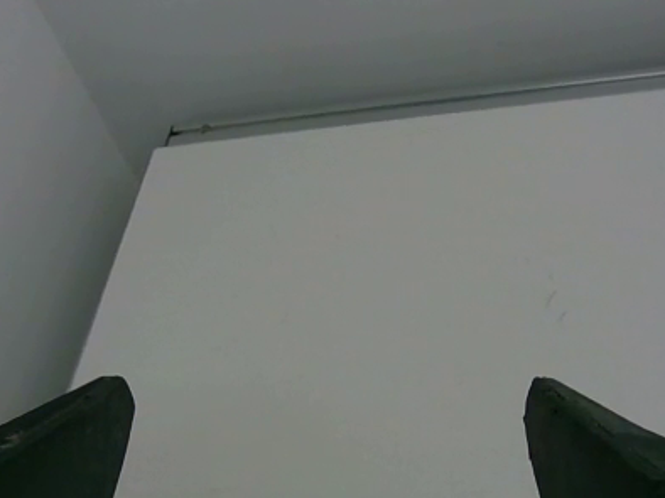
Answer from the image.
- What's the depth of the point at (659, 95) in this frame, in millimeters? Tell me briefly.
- Roughly 562 millimetres from the viewpoint.
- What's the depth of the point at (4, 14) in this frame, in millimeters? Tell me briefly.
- Roughly 594 millimetres from the viewpoint.
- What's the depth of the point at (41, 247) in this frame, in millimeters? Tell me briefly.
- Roughly 610 millimetres from the viewpoint.
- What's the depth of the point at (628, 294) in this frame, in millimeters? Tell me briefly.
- Roughly 432 millimetres from the viewpoint.
